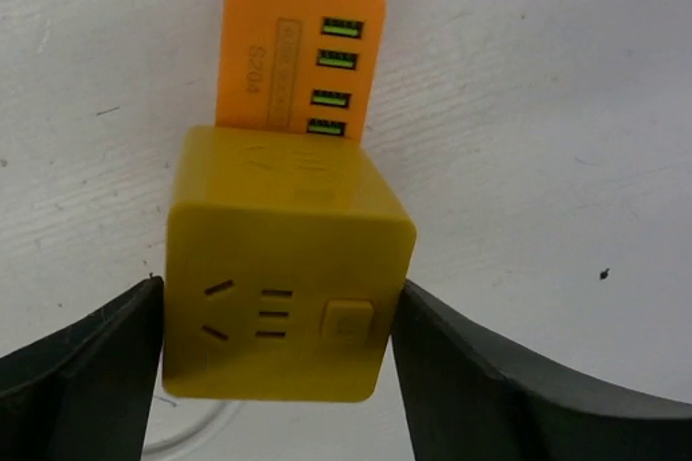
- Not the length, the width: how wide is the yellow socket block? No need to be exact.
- About 6 cm
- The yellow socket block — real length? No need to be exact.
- About 8 cm
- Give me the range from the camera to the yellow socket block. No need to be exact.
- About 13 cm
